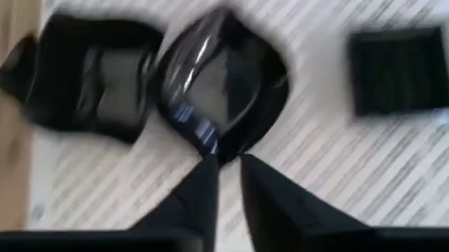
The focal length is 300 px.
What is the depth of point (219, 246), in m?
0.198
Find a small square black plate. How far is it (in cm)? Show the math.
Position in the image: (399, 75)
Edge pixels: (395, 31), (404, 112)
Size in the image = √((404 − 395)² + (112 − 31)²) = 81 px
True size ≈ 5.3 cm
Depth = focal length × true size ÷ size in the image = 300 × 5.3 ÷ 81 = 19.6 cm
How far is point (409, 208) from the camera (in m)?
0.184
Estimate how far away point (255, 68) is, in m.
0.191
